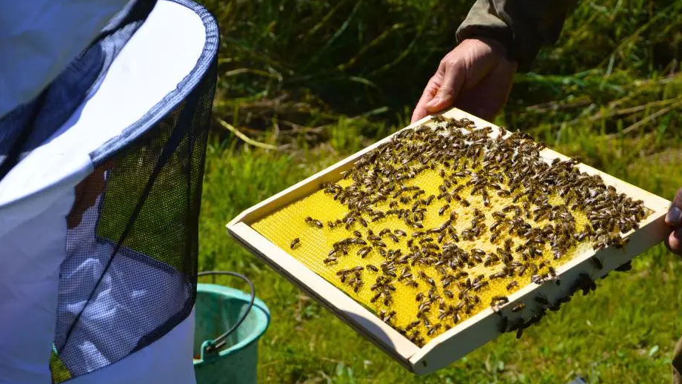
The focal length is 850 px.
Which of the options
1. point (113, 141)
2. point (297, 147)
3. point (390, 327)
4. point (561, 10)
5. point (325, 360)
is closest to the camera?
point (113, 141)

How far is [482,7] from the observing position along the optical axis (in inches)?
106

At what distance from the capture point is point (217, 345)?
99.4 inches

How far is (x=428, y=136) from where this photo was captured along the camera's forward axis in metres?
2.43

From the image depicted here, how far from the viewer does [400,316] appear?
6.09 ft

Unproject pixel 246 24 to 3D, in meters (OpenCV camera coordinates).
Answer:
(-0.53, -0.94, 4.82)

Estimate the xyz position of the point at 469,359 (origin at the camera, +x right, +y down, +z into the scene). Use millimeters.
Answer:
(488, 635, 3205)

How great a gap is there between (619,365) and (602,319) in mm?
254

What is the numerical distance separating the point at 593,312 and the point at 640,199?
4.66ft

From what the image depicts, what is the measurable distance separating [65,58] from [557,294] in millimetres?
1135

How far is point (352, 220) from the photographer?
7.06 ft

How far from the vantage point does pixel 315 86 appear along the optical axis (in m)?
4.78

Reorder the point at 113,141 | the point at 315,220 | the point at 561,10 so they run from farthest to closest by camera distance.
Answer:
the point at 561,10
the point at 315,220
the point at 113,141

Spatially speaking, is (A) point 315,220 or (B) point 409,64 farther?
(B) point 409,64

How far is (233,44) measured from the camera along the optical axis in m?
4.78

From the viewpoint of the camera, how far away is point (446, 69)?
8.52 feet

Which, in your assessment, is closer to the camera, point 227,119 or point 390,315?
point 390,315

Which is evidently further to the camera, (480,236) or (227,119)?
(227,119)

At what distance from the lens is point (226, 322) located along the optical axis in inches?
111

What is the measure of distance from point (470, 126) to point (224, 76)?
2639mm

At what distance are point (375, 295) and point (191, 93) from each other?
620 mm

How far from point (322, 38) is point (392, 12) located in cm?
43

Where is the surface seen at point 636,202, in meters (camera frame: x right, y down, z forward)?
(0.71, 0.02, 2.03)
